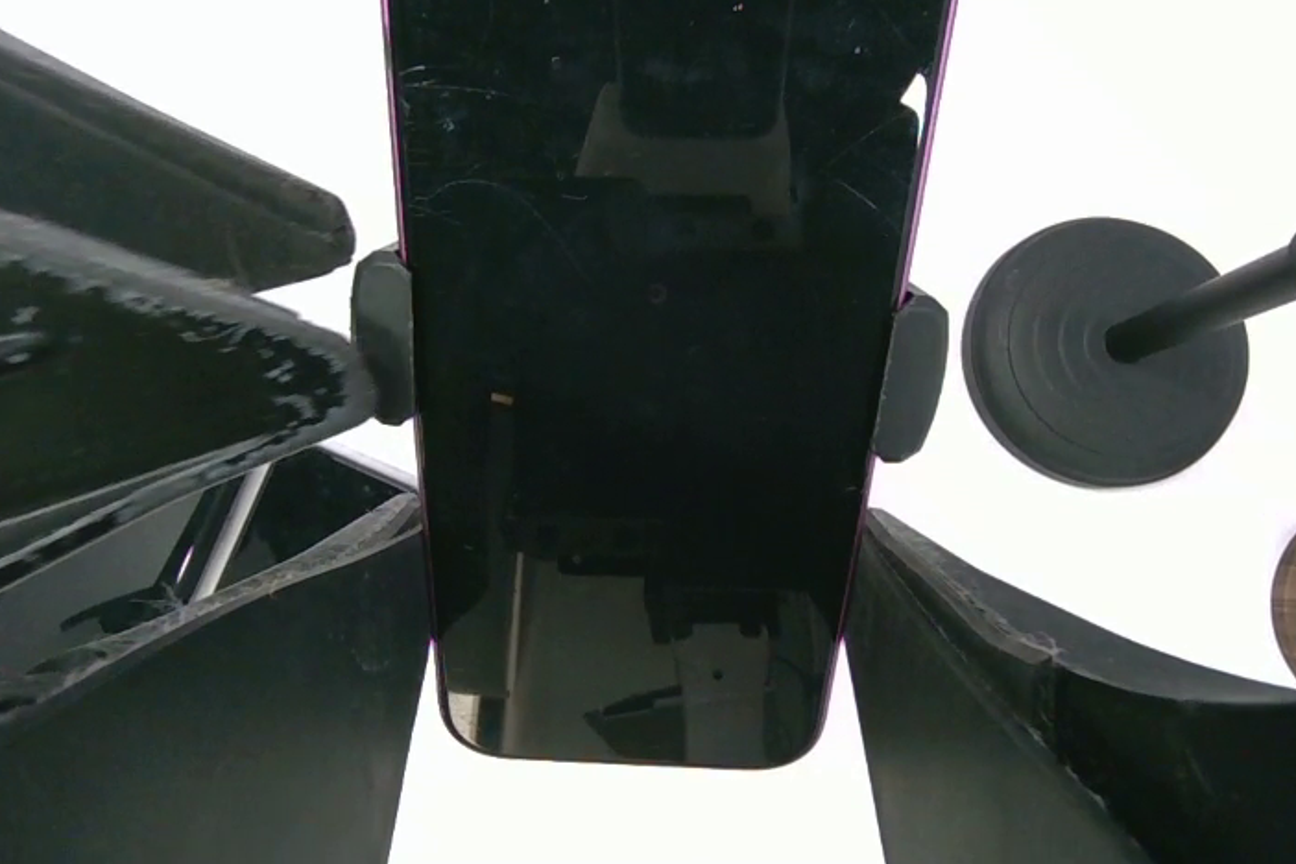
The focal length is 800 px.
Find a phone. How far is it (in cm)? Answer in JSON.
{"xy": [661, 133], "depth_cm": 10.2}
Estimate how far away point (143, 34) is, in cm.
36.4
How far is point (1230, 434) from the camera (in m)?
0.329
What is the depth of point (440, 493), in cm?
12.4
